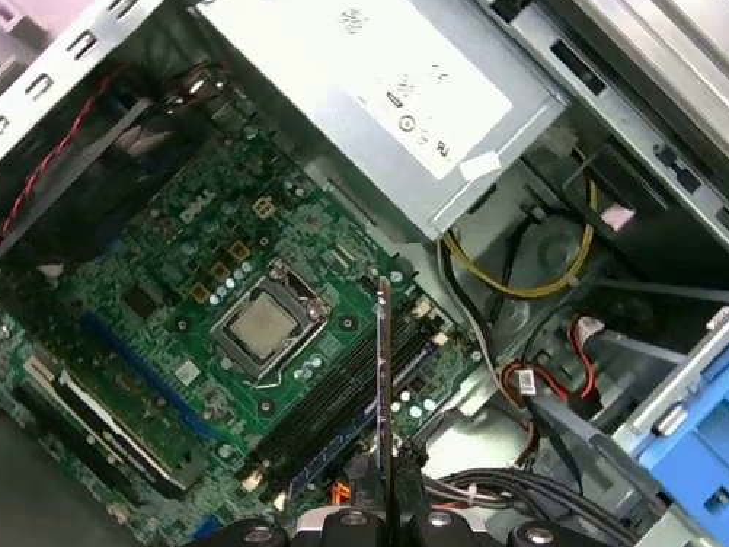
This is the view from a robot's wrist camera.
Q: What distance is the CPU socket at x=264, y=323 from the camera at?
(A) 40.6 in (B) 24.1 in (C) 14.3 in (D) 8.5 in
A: C
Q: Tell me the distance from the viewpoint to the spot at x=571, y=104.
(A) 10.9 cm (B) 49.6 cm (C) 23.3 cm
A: C
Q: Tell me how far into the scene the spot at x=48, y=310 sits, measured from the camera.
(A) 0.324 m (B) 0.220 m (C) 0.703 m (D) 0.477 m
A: A
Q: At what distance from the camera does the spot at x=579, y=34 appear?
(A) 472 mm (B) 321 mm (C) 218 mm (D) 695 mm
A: C
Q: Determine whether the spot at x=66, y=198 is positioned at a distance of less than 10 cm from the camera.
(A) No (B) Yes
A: A
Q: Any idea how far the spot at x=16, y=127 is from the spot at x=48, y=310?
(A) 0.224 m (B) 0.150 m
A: B
